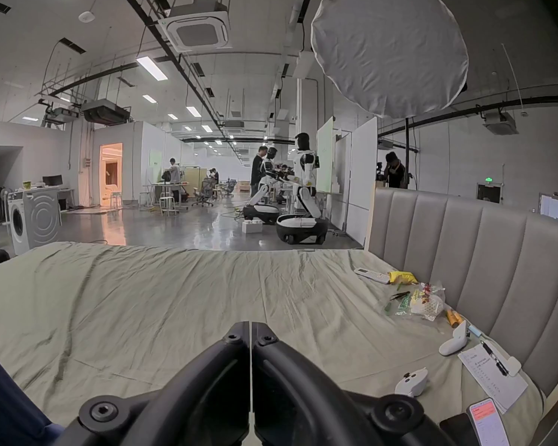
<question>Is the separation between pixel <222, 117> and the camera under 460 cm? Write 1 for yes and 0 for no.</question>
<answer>0</answer>
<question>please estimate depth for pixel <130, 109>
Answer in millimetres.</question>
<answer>5417</answer>
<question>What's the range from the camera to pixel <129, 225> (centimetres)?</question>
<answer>369.7</answer>
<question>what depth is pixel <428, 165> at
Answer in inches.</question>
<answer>226.1</answer>
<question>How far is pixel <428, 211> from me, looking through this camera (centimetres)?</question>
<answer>68.2</answer>
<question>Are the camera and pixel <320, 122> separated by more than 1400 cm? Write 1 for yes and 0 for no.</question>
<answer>0</answer>
